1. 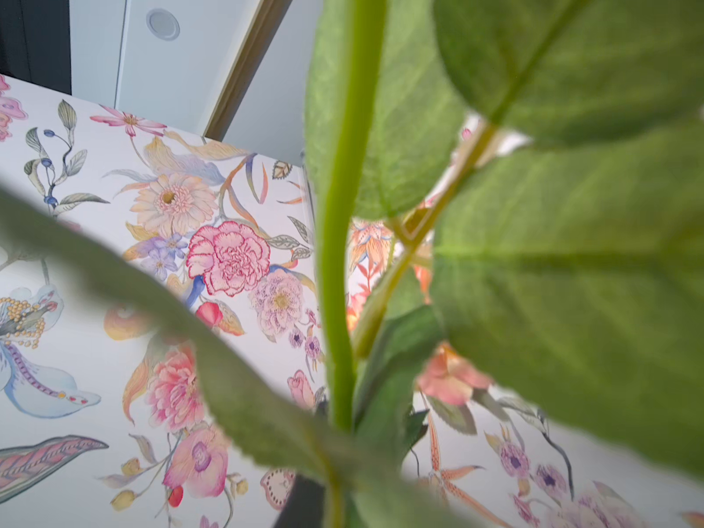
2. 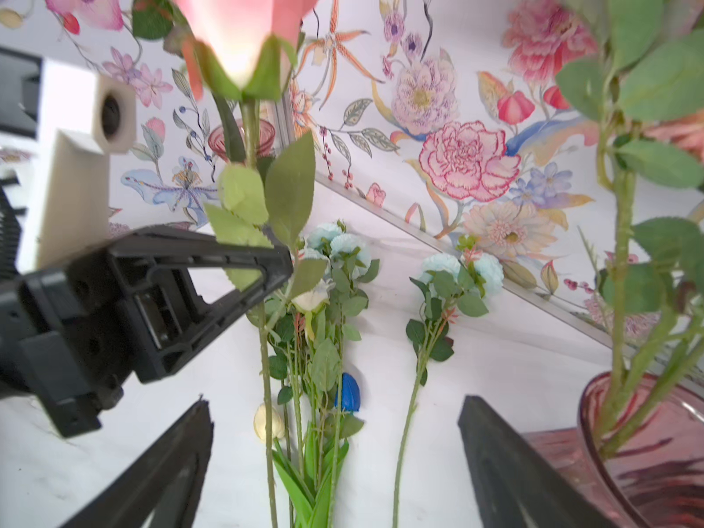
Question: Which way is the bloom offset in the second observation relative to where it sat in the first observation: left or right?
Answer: right

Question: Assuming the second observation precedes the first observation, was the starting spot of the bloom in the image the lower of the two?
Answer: no

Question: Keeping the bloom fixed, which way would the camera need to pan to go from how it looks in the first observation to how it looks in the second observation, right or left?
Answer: left

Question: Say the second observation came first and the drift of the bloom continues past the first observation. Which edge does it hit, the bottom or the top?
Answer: the bottom

